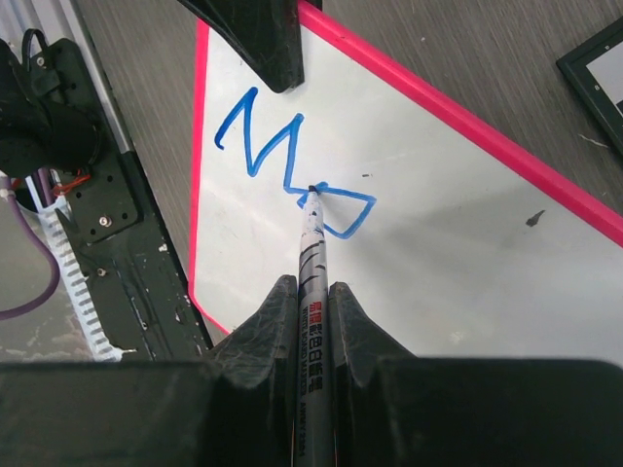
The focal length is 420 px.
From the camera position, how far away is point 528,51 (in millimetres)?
332

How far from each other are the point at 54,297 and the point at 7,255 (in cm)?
7.4

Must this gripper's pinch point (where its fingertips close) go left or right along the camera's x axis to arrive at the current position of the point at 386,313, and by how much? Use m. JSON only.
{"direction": "right", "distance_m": 0.035}

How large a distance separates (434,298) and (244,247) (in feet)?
0.412

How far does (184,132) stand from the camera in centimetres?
40.9

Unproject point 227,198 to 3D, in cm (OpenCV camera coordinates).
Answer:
(-4.7, -1.9, 23.6)

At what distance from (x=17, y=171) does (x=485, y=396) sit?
409 mm

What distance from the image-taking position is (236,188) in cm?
22.4

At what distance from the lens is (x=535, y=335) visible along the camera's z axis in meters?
0.150

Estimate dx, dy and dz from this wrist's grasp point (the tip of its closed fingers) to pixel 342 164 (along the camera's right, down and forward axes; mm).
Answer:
(11, -47, 16)

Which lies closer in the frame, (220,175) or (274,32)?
(274,32)

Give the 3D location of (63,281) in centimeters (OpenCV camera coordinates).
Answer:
(-26.0, 5.1, 44.6)

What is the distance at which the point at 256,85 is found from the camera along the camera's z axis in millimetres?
168

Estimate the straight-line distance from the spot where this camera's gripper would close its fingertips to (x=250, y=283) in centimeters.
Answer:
14.0

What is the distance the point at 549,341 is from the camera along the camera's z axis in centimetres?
14.8

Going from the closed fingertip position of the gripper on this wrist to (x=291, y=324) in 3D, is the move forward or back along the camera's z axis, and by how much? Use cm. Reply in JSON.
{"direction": "back", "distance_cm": 4.5}

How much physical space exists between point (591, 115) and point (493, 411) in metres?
0.371

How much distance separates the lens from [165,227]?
0.418 metres

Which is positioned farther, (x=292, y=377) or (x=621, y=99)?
(x=621, y=99)

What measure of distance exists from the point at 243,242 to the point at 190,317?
19.5 cm

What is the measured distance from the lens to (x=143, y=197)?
419mm

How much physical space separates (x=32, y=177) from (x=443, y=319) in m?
0.460

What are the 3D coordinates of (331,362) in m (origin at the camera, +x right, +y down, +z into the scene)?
(0.005, 0.031, 0.102)

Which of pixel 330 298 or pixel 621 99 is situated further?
pixel 621 99

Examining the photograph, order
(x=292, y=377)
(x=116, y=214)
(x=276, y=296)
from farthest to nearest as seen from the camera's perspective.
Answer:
(x=116, y=214) → (x=276, y=296) → (x=292, y=377)

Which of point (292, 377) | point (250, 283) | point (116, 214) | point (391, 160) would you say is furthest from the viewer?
point (116, 214)

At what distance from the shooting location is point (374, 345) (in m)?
0.086
